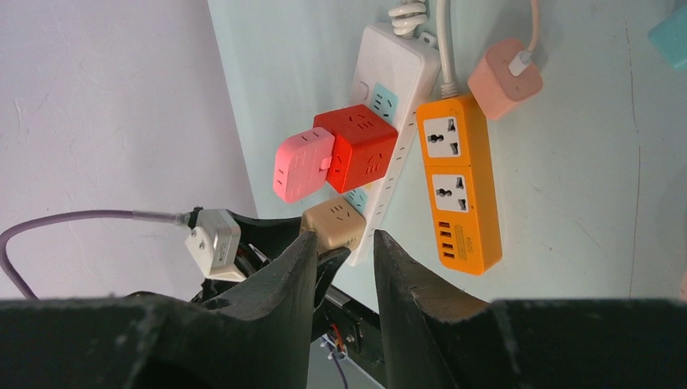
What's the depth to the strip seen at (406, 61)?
0.301 meters
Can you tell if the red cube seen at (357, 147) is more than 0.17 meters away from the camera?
Yes
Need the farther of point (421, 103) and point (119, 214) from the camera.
Point (119, 214)
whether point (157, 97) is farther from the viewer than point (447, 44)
Yes
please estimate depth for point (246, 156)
0.736 meters
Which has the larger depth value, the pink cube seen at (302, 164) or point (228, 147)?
Point (228, 147)
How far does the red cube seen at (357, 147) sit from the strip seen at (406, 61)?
0.086 meters
